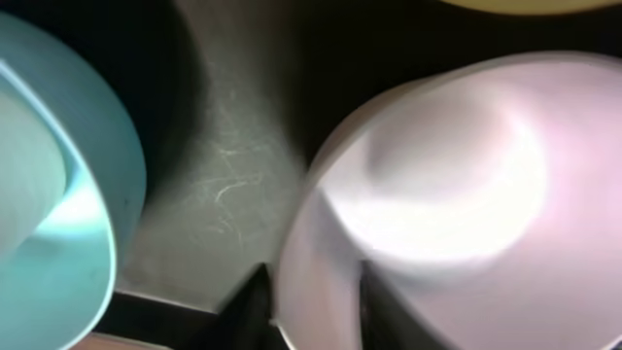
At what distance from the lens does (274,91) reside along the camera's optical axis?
0.379 ft

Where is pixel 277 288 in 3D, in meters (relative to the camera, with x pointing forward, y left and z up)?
(0.100, 0.010, -0.036)

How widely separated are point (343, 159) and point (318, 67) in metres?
0.034

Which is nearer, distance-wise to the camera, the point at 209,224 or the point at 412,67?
the point at 412,67

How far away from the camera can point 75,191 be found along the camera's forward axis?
126 mm

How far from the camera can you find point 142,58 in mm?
110

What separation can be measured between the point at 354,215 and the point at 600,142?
0.277 ft

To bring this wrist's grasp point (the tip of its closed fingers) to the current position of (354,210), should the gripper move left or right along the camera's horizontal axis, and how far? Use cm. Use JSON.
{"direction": "right", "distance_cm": 1.8}

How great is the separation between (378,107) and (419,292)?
80 millimetres

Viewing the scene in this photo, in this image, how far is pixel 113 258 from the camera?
9.0 cm

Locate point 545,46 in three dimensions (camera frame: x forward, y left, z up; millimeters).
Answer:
(110, -84, 45)

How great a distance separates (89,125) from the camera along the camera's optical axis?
85mm

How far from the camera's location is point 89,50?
109 millimetres

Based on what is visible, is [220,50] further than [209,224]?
No

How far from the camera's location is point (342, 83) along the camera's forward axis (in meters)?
0.114

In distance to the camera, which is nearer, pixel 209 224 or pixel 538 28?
pixel 538 28

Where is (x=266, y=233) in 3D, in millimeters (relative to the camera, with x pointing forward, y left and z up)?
(140, 18, -27)

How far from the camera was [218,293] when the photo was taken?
153 mm

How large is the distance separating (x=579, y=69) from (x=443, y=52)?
1.53 inches

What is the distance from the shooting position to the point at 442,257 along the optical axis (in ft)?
0.432

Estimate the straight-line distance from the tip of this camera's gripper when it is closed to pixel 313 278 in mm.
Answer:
21

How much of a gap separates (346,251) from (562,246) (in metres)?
0.081

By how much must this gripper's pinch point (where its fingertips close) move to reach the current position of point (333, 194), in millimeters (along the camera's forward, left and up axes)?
(27, -10, 27)

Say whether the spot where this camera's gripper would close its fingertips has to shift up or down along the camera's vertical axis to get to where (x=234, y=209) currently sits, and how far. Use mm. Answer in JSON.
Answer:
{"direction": "up", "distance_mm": 20}
